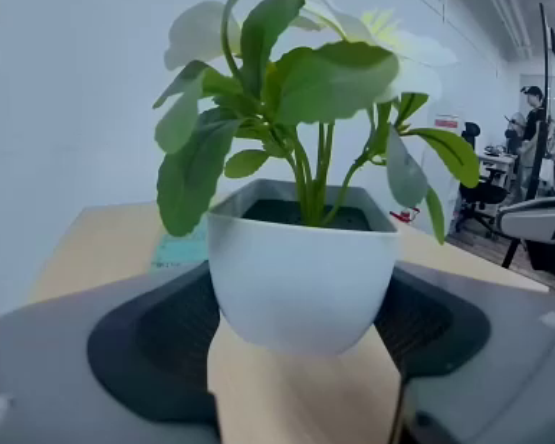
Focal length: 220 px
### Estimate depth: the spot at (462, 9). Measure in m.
1.144 m

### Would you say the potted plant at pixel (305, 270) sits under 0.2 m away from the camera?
yes

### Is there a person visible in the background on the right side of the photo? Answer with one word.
Yes

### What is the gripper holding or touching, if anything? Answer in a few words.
A white pot with a plant

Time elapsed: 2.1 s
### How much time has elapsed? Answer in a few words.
2.1 seconds

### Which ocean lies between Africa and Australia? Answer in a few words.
The Indian Ocean

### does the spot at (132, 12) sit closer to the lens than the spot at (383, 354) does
no

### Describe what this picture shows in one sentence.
A gripper's two dark-padded fingers are around a white pot with a leafy green plant above a light wooden table, with a white wall behind and a person and office chairs in the background on the right.

